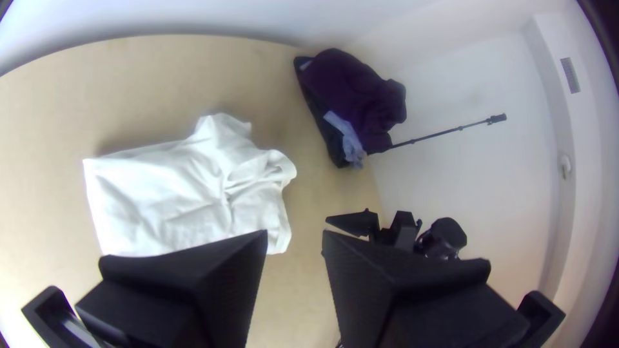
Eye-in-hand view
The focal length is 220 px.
closest to cam between the point at <204, 211> and the point at <193, 26>?
Answer: the point at <204, 211>
How far does the point at <369, 76> lie from the point of view of this shot? No need to be exact.
Answer: around 48 cm
At what distance from the camera does the point at <404, 95> appear? No need to be exact.
Answer: around 48 cm
Estimate, in the real 3D scene, the distance from the point at <305, 87> to the point at <357, 63>. No need to be exact.
Answer: around 15 cm
What is the true 3D distance from the point at <204, 211> to the point at <369, 76>? No need to be exact.
Answer: around 47 cm
nearer the camera? the point at <306, 253> or the point at <305, 87>
Answer: the point at <306, 253>
